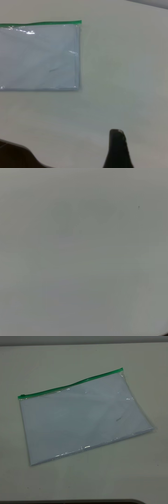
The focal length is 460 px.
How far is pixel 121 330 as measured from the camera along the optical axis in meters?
0.436

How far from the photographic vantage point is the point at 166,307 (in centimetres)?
44.2

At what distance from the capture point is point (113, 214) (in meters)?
0.468

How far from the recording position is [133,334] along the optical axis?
0.435 m

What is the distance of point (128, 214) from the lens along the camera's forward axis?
1.533 feet

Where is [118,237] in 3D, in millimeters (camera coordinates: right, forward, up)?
(35, 461, 15)

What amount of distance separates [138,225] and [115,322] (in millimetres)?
101

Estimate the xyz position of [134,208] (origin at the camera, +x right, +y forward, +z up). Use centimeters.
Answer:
(5.1, 46.9, 4.4)

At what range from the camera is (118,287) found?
1.468 ft

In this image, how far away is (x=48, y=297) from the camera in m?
0.446

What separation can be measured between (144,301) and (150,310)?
0.43 inches

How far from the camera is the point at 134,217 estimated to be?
1.530ft

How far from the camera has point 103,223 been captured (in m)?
0.465

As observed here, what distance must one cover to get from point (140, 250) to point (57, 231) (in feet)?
0.279

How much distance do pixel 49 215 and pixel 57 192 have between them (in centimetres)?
2.6

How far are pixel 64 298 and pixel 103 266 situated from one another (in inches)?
1.97

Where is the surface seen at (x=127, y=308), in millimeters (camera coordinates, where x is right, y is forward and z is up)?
(42, 442, -55)

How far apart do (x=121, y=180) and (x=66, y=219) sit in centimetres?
7.0
